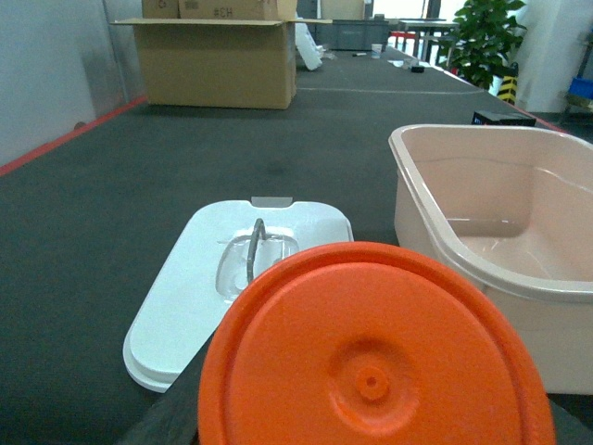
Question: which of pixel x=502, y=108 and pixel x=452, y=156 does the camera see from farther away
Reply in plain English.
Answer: In this photo, of pixel x=502, y=108 and pixel x=452, y=156, the more distant one is pixel x=502, y=108.

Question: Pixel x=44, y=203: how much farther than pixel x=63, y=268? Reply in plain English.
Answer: From the viewpoint, pixel x=44, y=203 is farther than pixel x=63, y=268 by approximately 15.5 centimetres.

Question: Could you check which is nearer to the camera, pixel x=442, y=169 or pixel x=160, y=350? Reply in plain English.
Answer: For pixel x=442, y=169 versus pixel x=160, y=350, closer to the camera is pixel x=160, y=350.

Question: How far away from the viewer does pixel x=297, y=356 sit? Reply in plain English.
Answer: The distance between the lens and pixel x=297, y=356 is 7.1 centimetres.

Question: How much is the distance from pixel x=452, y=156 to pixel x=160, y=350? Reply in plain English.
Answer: Straight-line distance, pixel x=452, y=156 to pixel x=160, y=350: 42.0 centimetres.

